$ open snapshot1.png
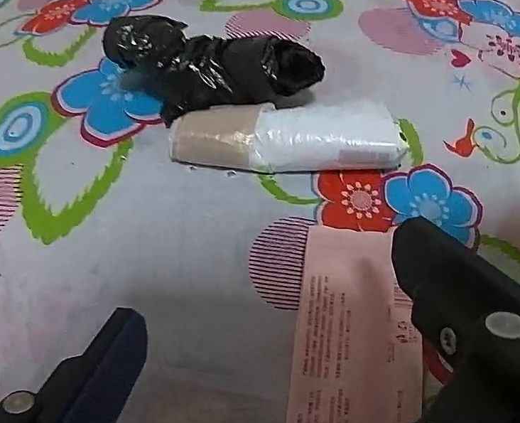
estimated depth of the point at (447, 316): 8 cm
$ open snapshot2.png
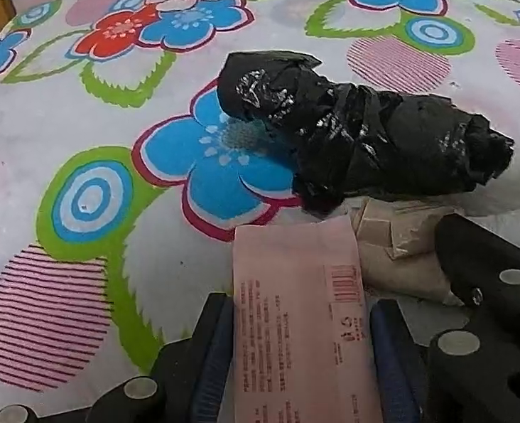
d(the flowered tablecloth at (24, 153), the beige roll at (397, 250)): 18 cm
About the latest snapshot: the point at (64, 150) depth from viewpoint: 20 cm
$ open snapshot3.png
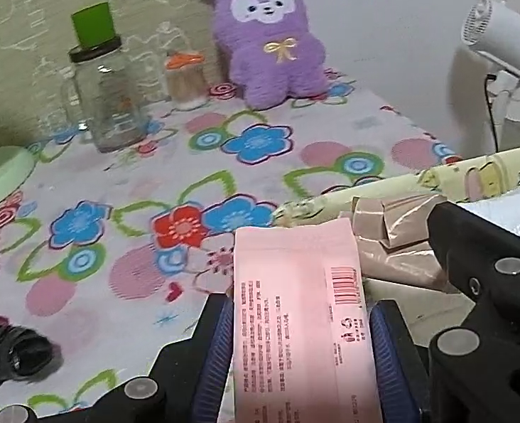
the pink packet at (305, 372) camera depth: 11 cm
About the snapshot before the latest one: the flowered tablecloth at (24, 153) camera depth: 20 cm
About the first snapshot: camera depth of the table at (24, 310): 15 cm
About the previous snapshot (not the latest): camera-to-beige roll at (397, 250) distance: 13 cm
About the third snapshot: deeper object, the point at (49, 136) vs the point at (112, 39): The point at (49, 136)
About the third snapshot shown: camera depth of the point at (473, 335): 7 cm
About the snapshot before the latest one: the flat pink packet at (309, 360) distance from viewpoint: 11 cm
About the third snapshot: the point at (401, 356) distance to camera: 9 cm
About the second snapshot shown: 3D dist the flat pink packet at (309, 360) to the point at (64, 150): 15 cm
